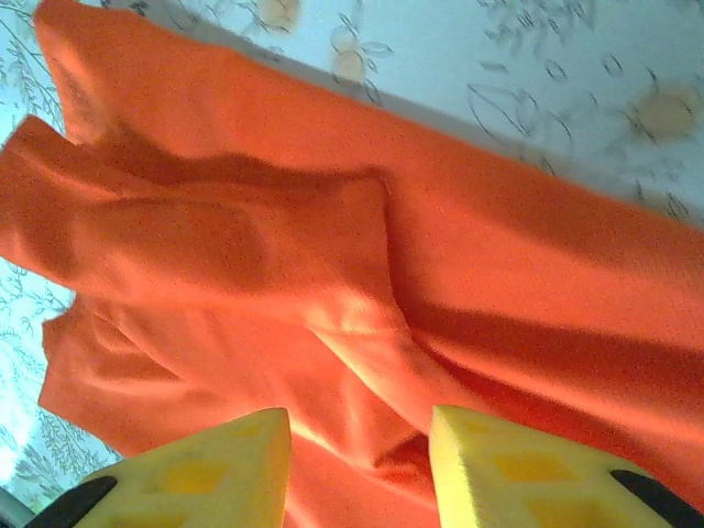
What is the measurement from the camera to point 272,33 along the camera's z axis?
0.168 meters

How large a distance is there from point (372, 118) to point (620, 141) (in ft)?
0.262

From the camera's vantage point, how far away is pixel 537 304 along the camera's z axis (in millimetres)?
141

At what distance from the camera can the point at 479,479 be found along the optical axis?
0.062 metres

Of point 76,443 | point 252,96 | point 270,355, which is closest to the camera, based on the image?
point 252,96

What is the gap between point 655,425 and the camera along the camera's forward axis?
0.445ft

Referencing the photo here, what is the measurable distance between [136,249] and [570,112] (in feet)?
0.487

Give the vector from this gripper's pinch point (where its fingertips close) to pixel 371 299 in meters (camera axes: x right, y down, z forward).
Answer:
(0.004, -0.024, 0.045)

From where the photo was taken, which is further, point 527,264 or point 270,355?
point 270,355

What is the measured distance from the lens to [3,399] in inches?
11.85

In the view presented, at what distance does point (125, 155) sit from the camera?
0.182 metres

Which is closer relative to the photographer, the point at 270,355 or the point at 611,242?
the point at 611,242

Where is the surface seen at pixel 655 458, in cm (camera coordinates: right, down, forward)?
(9.8, 6.4, 13.9)

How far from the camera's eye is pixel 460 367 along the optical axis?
150 millimetres

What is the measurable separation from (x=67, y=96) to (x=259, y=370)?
5.67 inches

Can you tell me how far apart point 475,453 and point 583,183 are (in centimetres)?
10.3

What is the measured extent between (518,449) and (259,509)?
4.3cm

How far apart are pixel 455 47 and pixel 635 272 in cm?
9.2

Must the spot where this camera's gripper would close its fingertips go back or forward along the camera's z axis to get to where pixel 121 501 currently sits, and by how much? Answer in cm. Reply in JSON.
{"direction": "back", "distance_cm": 3.5}

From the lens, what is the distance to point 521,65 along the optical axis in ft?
0.448

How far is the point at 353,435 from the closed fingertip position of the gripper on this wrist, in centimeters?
7.6

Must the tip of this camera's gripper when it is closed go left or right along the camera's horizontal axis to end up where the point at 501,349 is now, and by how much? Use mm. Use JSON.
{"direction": "right", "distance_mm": 49}

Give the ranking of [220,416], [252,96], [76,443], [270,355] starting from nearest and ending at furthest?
[252,96] → [270,355] → [220,416] → [76,443]

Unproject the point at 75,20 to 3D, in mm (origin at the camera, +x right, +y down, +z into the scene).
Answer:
(-112, -97, 170)

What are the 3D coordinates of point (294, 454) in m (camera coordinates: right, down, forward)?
(-0.028, 0.087, 0.195)

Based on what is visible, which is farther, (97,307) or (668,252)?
(97,307)

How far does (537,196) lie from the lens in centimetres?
13.5
